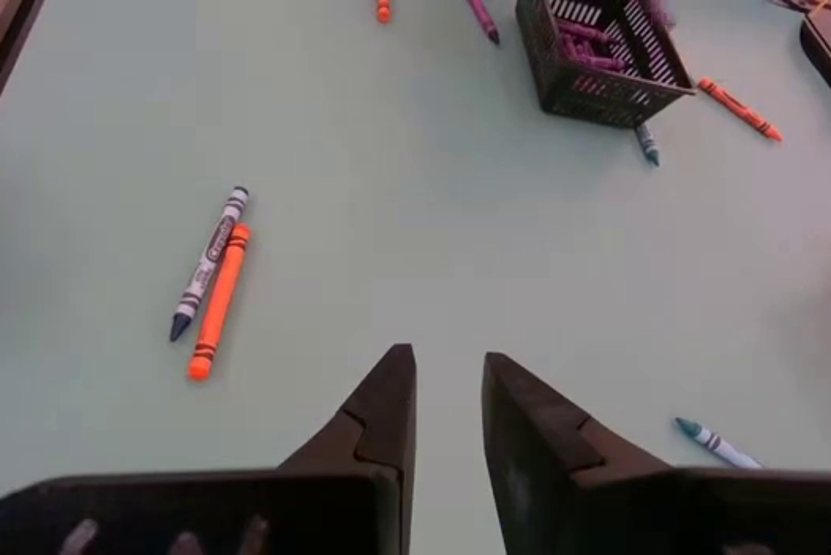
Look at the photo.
The orange crayon seen at column 206, row 347 sideways from the fingers: how far (m)?
It's 0.099 meters left.
The gripper should point straight at the blue crayon seen at column 645, row 139. How far must it move in each in-plane direction (m)?
That's 0.181 meters right and 0.024 meters up.
Would the blue crayon seen at column 645, row 139 remain out ahead of the end effector after it moves 0.15 meters forward? True or false?
true
I want to know how far the orange crayon seen at column 206, row 347 is from the camera. Answer in m.
The camera is 0.225 meters from the orange crayon seen at column 206, row 347.
